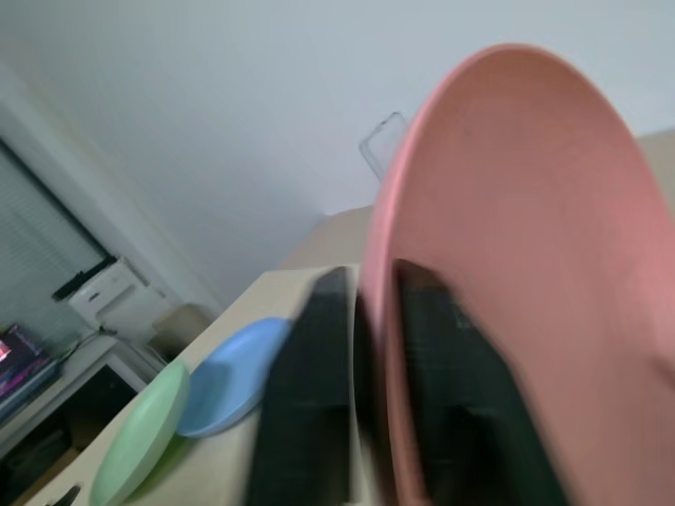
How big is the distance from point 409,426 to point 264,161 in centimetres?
89.9

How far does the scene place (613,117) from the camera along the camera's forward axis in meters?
0.164

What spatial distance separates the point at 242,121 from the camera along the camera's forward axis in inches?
34.45

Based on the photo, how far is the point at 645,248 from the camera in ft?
0.585

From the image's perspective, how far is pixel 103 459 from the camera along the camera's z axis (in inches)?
22.25

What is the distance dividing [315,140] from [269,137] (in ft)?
0.390

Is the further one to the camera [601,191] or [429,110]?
[601,191]

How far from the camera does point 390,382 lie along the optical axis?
0.069 m

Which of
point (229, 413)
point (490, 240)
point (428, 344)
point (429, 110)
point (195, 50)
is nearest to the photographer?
point (428, 344)

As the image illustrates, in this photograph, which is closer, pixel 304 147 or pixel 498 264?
pixel 498 264

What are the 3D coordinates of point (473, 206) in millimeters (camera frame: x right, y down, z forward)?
(46, -15, 136)

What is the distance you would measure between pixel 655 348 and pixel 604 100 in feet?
0.336

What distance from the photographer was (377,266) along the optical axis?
8.0 centimetres

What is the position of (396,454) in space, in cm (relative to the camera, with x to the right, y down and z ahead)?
(1.0, 3.2, 6.6)

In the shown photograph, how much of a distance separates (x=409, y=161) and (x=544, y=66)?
0.085 m

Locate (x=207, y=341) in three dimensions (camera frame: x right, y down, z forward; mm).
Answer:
(-232, 164, 776)

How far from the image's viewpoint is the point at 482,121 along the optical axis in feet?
0.442

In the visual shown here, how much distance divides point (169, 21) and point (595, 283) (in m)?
0.907

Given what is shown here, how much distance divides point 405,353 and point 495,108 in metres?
0.103

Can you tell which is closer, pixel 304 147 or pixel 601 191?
pixel 601 191

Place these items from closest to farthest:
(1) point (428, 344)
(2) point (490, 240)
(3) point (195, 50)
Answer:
1. (1) point (428, 344)
2. (2) point (490, 240)
3. (3) point (195, 50)

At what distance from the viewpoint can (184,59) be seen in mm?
855

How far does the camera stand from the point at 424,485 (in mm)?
62
